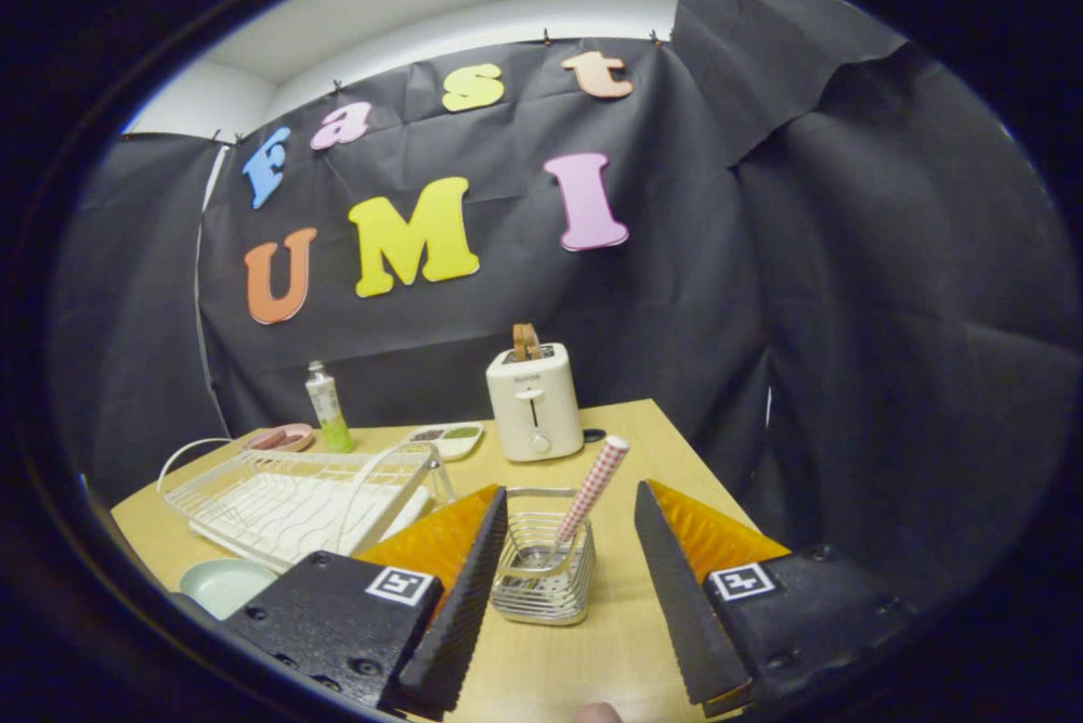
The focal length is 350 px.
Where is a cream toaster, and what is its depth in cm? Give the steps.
Location: (531, 383)
Endpoints: (493, 411), (575, 395)
Apparent size = sqrt((575 - 493)^2 + (411 - 395)^2) = 84 px
Real size: about 12.0 cm
Depth = focal length * real size / apparent size = 350 * 12.0 / 84 = 50.0 cm
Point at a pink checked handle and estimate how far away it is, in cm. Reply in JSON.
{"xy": [612, 453], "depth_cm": 16.5}
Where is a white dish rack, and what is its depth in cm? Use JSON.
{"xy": [367, 496], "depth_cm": 36.8}
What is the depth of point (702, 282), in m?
0.812
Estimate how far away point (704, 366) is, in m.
0.847
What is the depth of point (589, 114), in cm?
74.5
